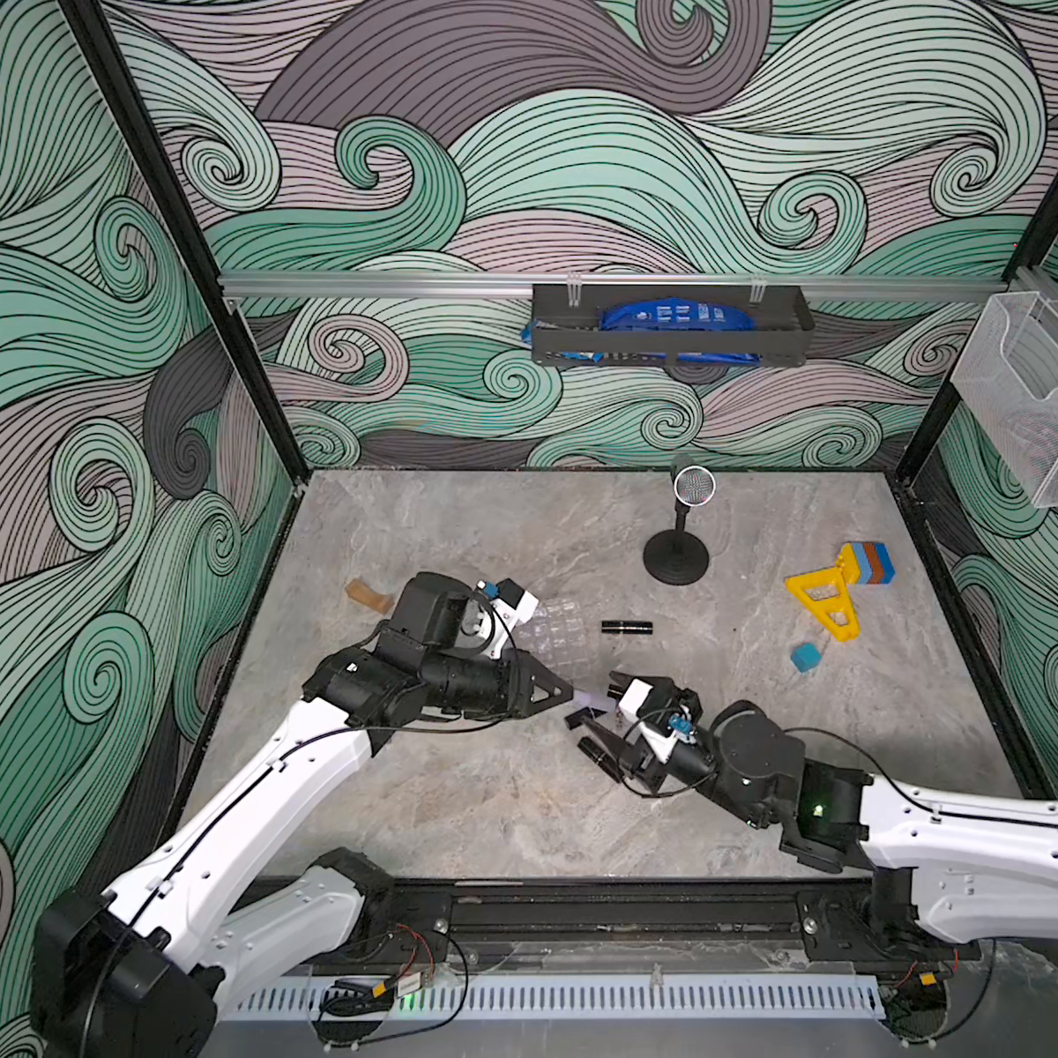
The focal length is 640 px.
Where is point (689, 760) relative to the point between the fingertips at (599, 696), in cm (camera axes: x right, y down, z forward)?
8.5, 3.9, -8.4
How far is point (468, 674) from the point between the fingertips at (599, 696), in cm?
15.4
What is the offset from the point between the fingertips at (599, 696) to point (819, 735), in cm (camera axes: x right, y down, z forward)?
20.0, 0.7, -11.0
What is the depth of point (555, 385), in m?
1.140
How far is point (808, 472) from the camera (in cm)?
126.4
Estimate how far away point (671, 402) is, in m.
1.169
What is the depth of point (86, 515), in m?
0.738
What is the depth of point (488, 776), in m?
0.864
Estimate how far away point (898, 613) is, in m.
1.036
